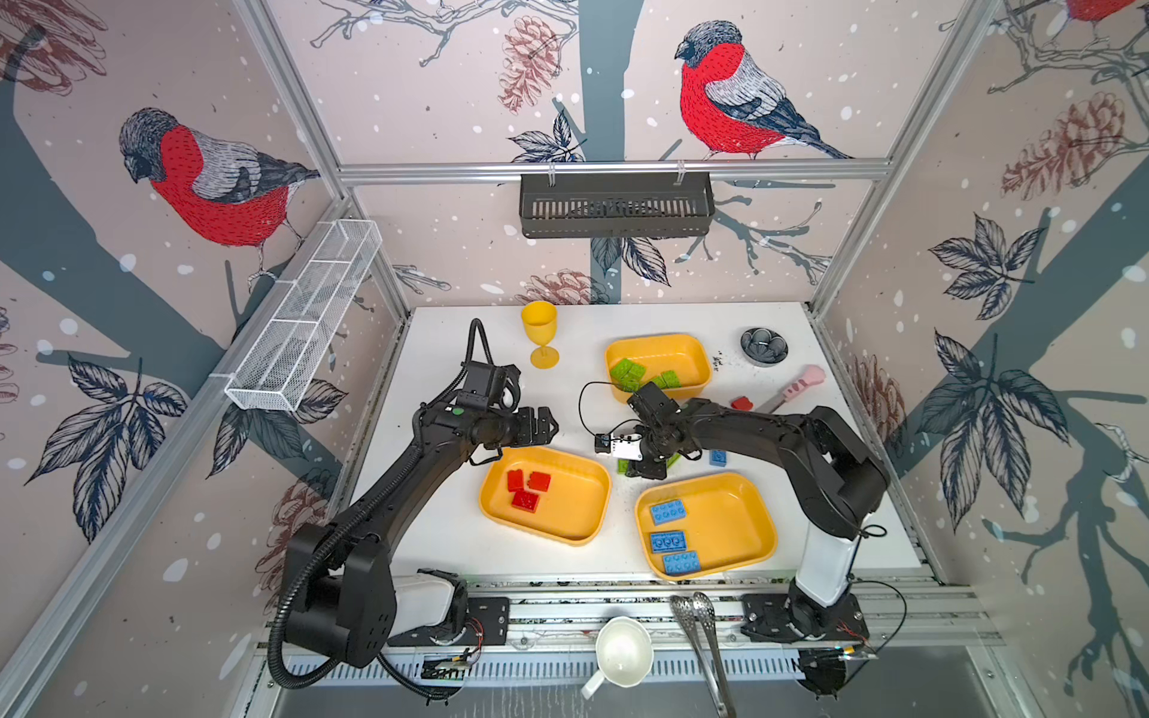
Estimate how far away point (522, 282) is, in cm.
124.1
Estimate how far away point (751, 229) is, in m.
1.12
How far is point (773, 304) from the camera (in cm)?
128.3
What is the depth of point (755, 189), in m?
1.03
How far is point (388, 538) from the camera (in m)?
0.45
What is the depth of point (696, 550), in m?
0.82
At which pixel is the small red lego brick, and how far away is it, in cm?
(514, 478), 91.7 cm
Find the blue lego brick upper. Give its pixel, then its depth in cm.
(670, 541), 81.2 cm
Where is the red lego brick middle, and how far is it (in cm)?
(537, 481), 90.7 cm
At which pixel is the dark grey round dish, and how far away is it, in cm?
(760, 345), 113.3 cm
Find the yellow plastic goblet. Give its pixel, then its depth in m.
(539, 318), 1.056 m
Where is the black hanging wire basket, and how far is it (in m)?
(550, 207), 0.972 m
